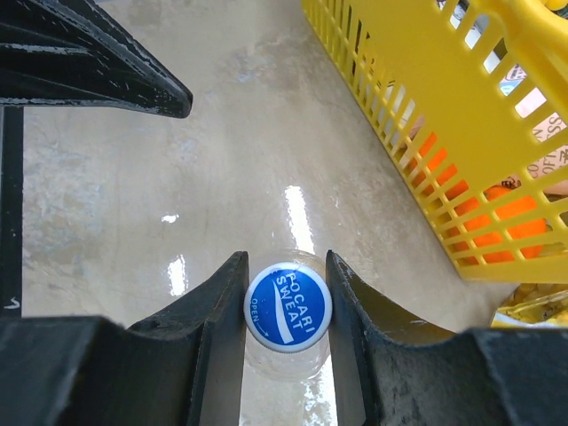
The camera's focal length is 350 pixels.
the on-screen vertical direction for getting the blue cap located at (x=288, y=297) to the yellow basket located at (x=409, y=67) is up
the blue cap located at (x=288, y=297) is the destination; in depth from the camera, the yellow basket located at (x=409, y=67) goes closer
Horizontal side of the yellow basket located at (x=409, y=67) where the fingertips appear: left
From the camera's view, relative to the blue cap located at (x=288, y=297), the yellow basket located at (x=409, y=67) is on the right.
